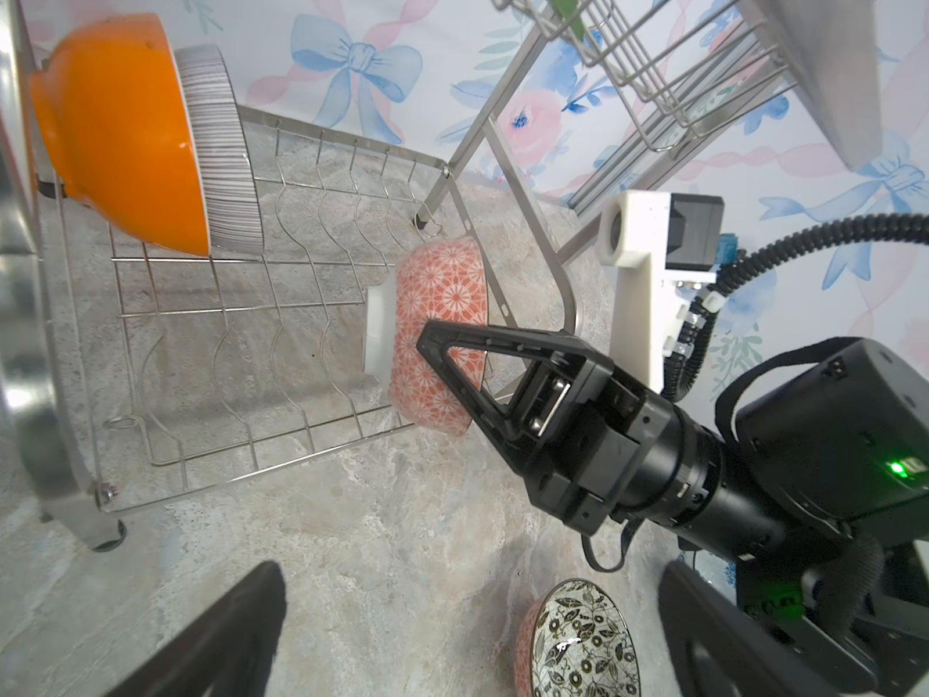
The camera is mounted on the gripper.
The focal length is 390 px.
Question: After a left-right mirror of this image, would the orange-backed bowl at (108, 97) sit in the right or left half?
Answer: right

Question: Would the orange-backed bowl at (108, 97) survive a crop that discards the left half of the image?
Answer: no

